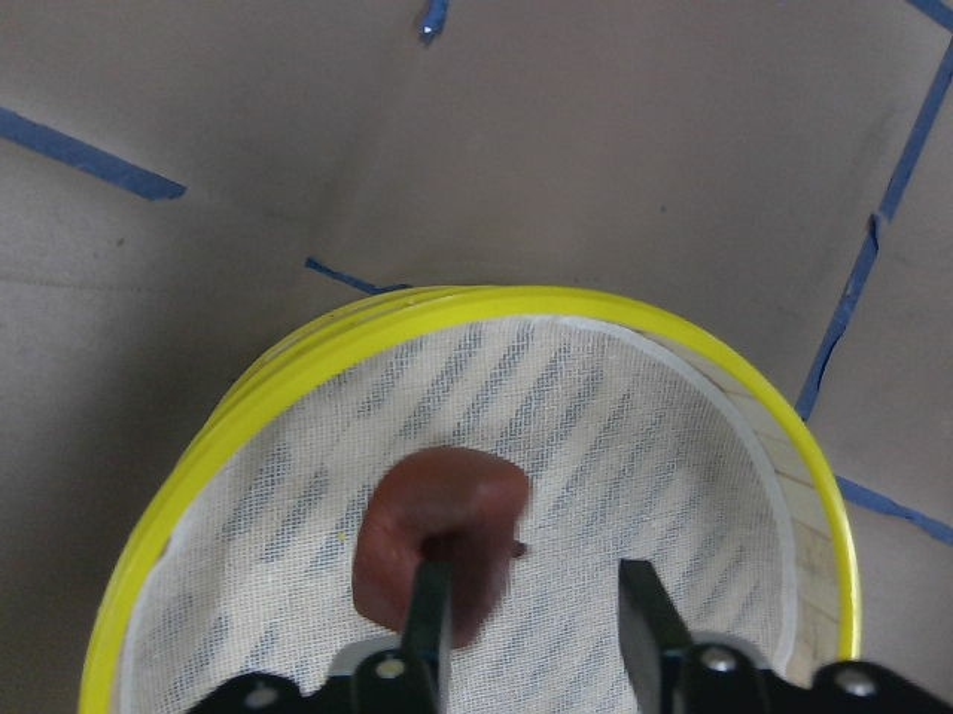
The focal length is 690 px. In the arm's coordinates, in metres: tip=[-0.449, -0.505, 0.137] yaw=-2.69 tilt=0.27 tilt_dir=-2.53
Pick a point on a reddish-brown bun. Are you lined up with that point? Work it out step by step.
Reddish-brown bun: at (445, 502)
Going straight down, the gripper lands at: (509, 576)
Error right in the image ≈ -0.016 m
Error up in the image ≈ 0.021 m
Image right, in the arm's axes = (cos(yaw), sin(yaw)) = (cos(-2.69), sin(-2.69)) = (-0.900, -0.436)
Image up, in the arm's axes = (-sin(yaw), cos(yaw)) = (0.436, -0.900)
Move = error right × image right + error up × image up = -0.016 × (-0.900, -0.436) + 0.021 × (0.436, -0.900) = (0.024, -0.012) m
New position = tip + move = (-0.449, -0.505) + (0.024, -0.012) = (-0.425, -0.517) m
Distance to move = √(0.024² + (-0.012)²) = 0.027 m
Lined up (within 0.02 m)? 0.027 ≥ 0.02, so no
